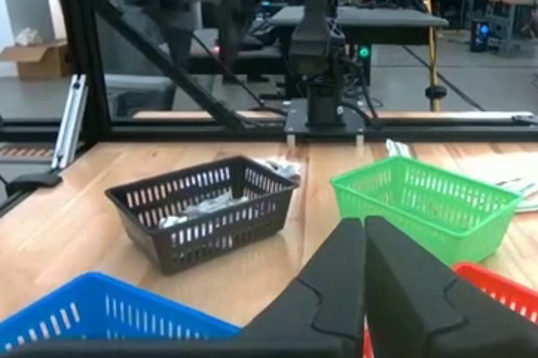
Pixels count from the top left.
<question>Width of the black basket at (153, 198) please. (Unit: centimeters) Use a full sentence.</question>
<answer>Side to side, the width of the black basket at (153, 198) is about 15.4 cm.</answer>
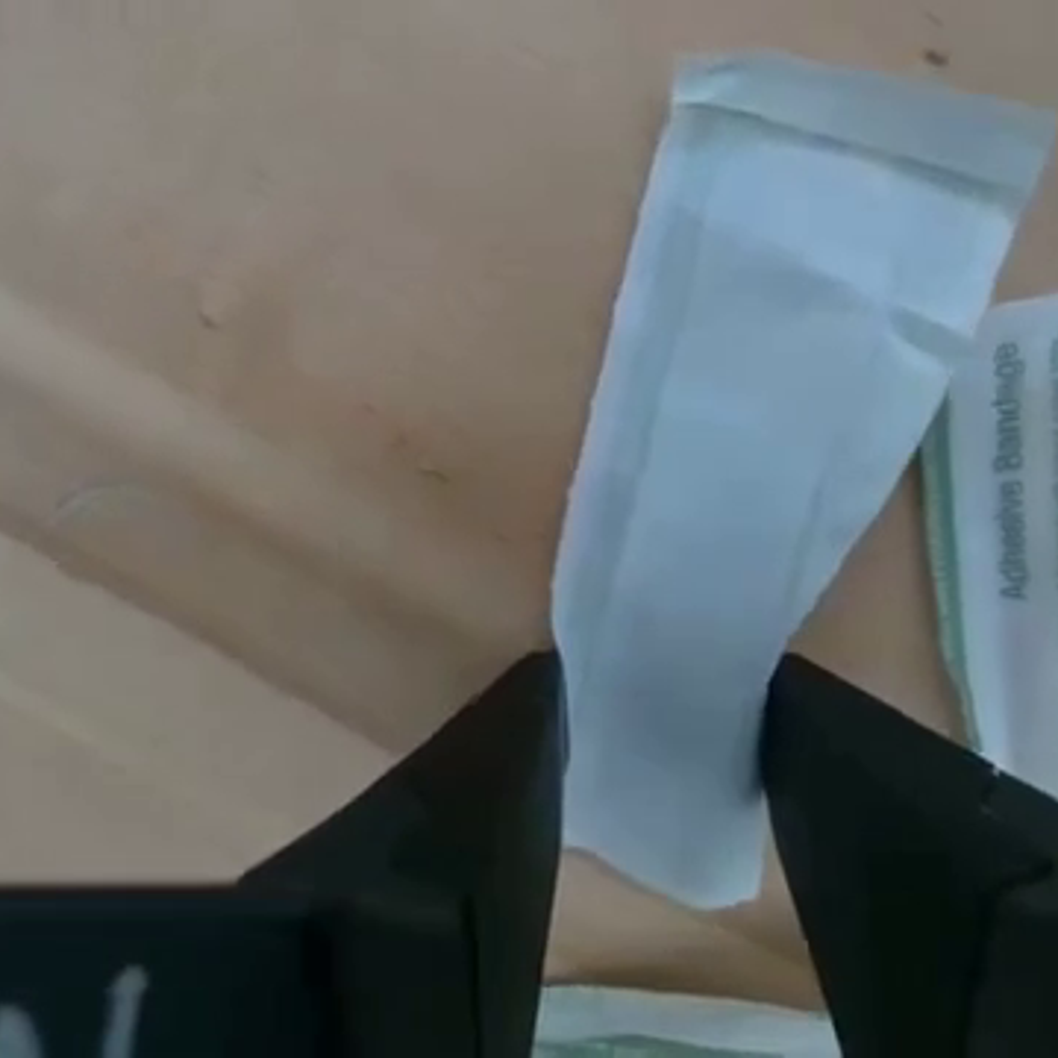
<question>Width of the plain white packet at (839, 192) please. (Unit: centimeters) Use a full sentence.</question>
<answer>Side to side, the width of the plain white packet at (839, 192) is about 3.1 cm.</answer>
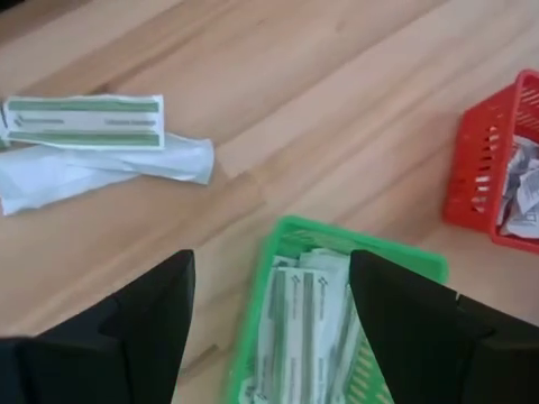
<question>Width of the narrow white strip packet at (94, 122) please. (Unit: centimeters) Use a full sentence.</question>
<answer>Side to side, the width of the narrow white strip packet at (94, 122) is about 2.9 cm.</answer>
